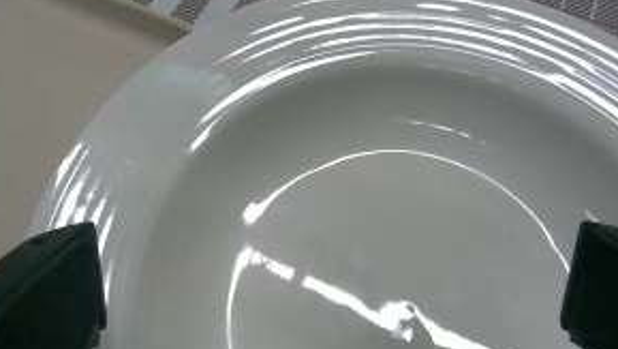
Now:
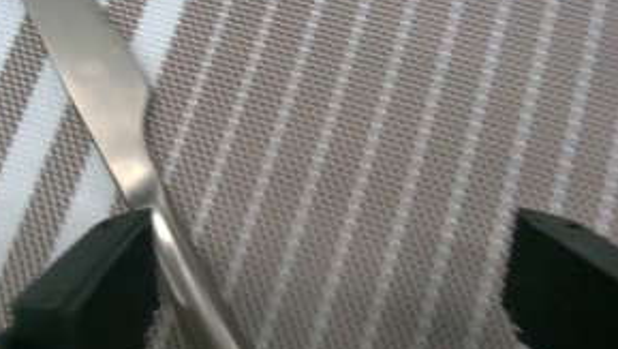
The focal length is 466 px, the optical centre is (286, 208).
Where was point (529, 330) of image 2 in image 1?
on the gripper
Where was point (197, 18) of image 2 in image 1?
out of view
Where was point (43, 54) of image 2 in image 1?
out of view
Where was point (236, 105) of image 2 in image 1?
out of view
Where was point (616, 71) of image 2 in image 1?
out of view
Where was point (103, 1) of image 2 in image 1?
out of view
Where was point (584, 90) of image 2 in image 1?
out of view
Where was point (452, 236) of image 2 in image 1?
out of view
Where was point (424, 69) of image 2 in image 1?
out of view
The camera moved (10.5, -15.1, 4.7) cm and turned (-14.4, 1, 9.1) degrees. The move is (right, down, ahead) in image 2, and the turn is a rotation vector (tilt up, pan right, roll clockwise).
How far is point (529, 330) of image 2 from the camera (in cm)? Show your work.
In image 1: it moves with the camera, so can't triangulate
Depth ≈ 8.7 cm
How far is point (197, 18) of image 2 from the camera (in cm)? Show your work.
In image 1: out of view, so can't triangulate
Depth ≈ 13.5 cm
